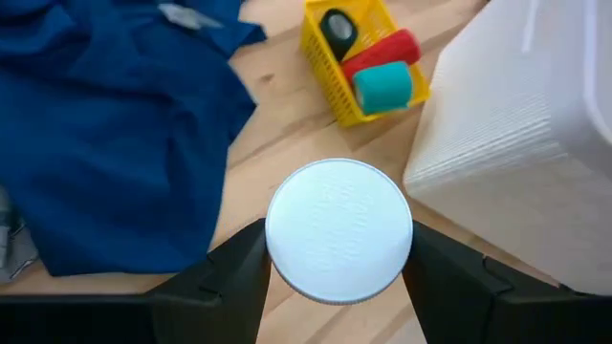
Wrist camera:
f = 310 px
the spot at (139,290) range from camera:
266 mm
the spot at (139,290) to the spot at (302,217) dist:
244 mm
3D dist the spot at (125,31) to the spot at (375,156):
285 mm
camera range gap the spot at (375,156) over the spot at (585,62):
183 mm
the spot at (302,217) camera range:
91 mm
